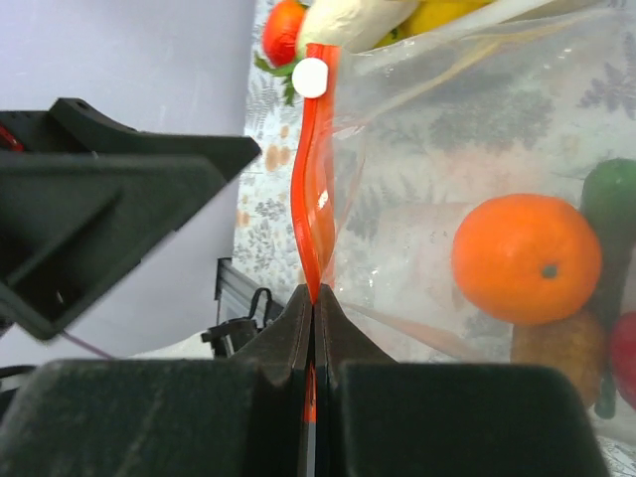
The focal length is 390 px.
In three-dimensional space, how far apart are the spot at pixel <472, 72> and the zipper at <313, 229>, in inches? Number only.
12.1

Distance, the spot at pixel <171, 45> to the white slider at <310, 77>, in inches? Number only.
25.6

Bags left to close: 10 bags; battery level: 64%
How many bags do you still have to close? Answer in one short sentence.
I still have 10 bags to close.

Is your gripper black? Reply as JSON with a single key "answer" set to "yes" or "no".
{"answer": "yes"}

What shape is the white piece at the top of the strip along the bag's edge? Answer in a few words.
Round, like a disc.

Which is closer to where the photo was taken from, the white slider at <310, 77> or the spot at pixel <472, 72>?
white slider at <310, 77>

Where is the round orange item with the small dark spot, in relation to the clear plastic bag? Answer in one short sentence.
The round orange item is in the clear plastic bag.

